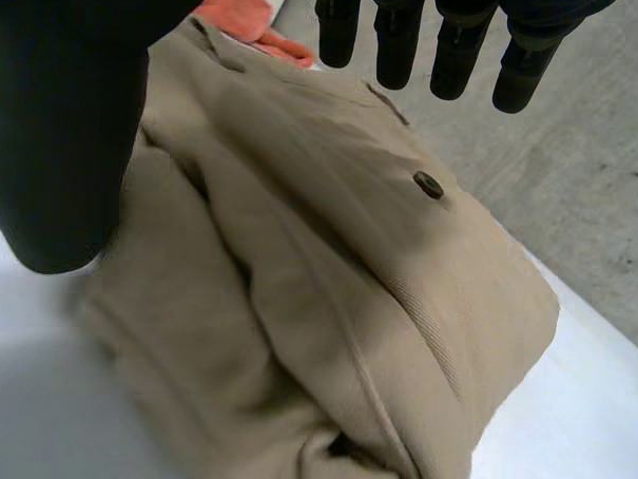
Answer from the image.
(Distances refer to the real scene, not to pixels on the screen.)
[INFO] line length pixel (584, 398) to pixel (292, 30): 83.1 cm
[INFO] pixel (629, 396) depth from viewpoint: 34.8 cm
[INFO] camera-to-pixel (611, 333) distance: 52.2 cm
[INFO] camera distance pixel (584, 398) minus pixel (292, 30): -57.7 cm
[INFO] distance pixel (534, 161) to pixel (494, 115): 9.7 cm
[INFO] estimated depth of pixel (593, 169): 58.2 cm
